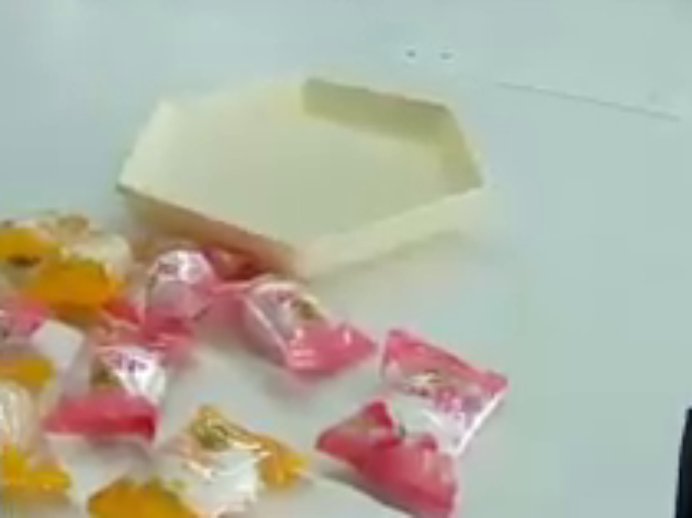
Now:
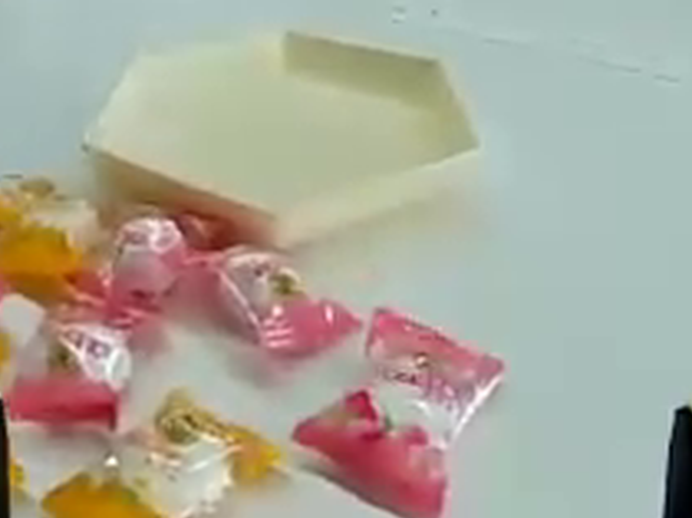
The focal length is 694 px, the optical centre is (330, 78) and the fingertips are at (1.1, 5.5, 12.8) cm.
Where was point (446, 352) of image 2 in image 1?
[454, 369]
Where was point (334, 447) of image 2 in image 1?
[354, 453]
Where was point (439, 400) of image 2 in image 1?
[449, 411]
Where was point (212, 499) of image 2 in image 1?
[243, 499]
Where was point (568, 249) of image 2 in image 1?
[571, 276]
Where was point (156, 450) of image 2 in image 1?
[191, 457]
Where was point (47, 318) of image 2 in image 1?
[86, 341]
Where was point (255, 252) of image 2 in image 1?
[279, 281]
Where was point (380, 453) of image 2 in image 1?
[395, 459]
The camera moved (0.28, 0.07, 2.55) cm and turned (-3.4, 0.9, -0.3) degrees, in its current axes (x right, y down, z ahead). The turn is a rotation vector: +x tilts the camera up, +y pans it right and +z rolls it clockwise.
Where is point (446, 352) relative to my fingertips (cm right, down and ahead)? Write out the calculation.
Same point in image 1: (454, 369)
Lens distortion: too large to triangulate
Depth ≈ 23.2 cm
Right of the camera ≈ 4.1 cm
Down from the camera ≈ 9.8 cm
Offset = (right, down, depth) − fingertips = (4.1, 9.8, 23.2) − (1.1, 5.5, 12.8) = (3.0, 4.3, 10.4) cm
Between the fingers? no
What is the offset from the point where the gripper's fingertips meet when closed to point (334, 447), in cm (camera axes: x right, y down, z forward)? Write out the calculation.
Same point in image 1: (354, 453)
Lens distortion: too large to triangulate
Depth ≈ 19.4 cm
Right of the camera ≈ 0.1 cm
Down from the camera ≈ 11.4 cm
Offset = (right, down, depth) − fingertips = (0.1, 11.4, 19.4) − (1.1, 5.5, 12.8) = (-1.0, 5.9, 6.6) cm
Between the fingers? no
